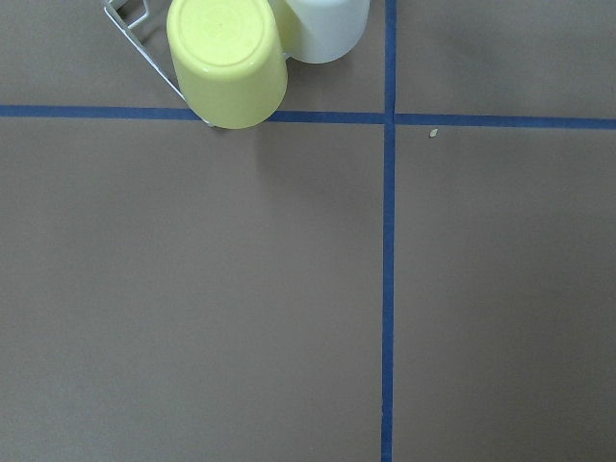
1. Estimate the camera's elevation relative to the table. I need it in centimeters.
39.4 cm.
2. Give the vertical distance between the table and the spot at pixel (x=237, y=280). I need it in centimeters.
0.0 cm.
